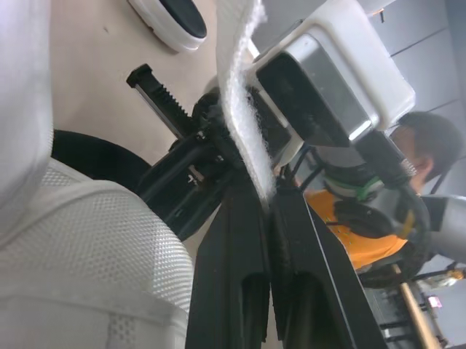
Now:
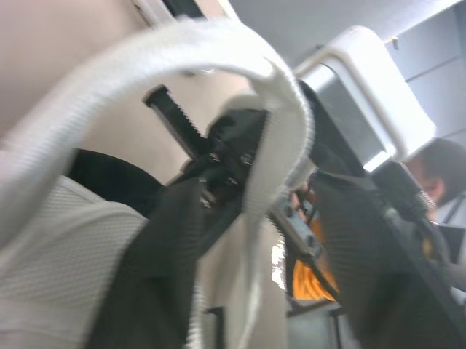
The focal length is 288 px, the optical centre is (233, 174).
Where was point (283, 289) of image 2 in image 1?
hidden
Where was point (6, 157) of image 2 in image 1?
out of view
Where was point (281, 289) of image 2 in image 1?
hidden
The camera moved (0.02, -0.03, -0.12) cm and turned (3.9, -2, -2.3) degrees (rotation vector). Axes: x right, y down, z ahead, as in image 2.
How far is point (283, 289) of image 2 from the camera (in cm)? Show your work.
In image 1: hidden, so can't triangulate
Depth by eye ≈ 28.0 cm
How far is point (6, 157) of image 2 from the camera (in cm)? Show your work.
In image 1: out of view, so can't triangulate
Depth by eye ≈ 7.6 cm
